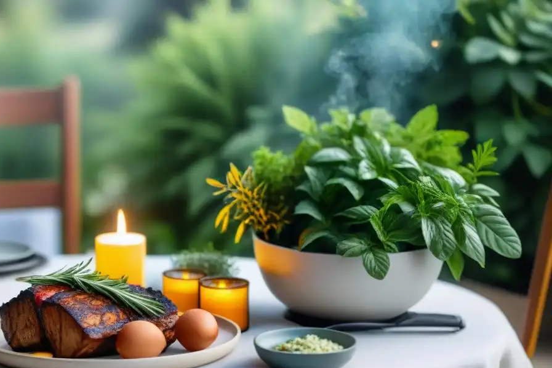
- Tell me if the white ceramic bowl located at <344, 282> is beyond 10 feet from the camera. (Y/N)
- N
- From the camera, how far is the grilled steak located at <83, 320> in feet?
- It's roughly 4 feet from the lens.
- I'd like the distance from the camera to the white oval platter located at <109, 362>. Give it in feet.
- The white oval platter located at <109, 362> sits about 4 feet away.
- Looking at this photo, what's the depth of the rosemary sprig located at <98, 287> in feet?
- Looks like 5 feet.
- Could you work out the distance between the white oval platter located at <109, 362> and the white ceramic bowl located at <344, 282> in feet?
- Straight line: 1 foot.
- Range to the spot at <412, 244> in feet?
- Estimated at 5 feet.
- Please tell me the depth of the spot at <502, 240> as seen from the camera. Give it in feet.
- Roughly 5 feet from the viewpoint.
